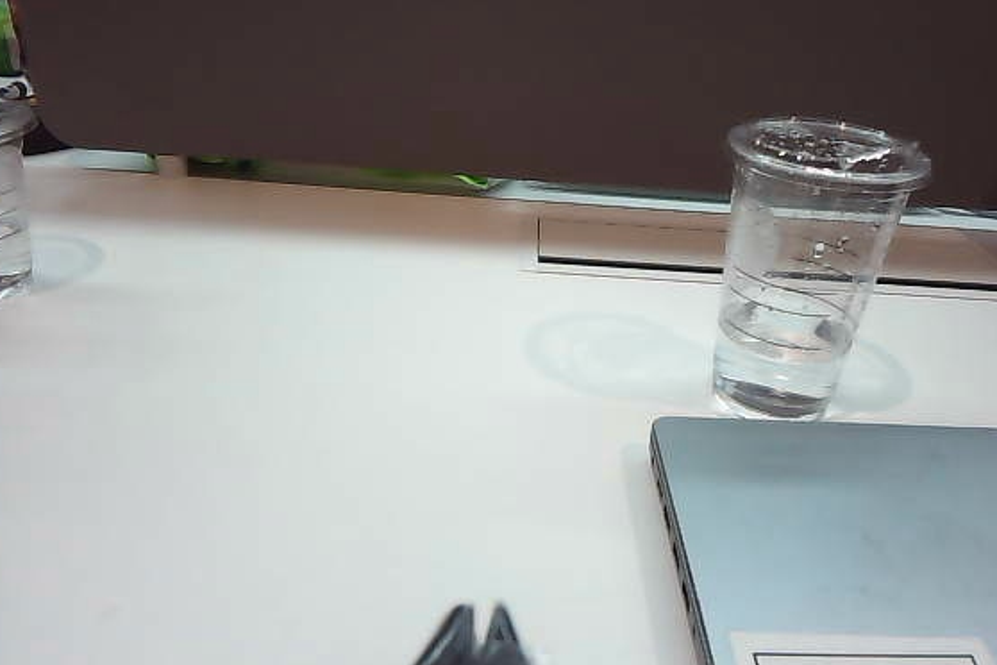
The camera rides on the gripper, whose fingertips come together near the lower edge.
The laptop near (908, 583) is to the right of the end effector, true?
yes
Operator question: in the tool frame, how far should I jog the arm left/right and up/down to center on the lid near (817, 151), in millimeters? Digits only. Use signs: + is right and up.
(126, -38)
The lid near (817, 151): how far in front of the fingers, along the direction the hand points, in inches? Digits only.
12.0
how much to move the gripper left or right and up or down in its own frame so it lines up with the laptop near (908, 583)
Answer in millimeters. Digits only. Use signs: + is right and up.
(138, -157)
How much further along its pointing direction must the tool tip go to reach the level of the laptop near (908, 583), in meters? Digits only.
0.155
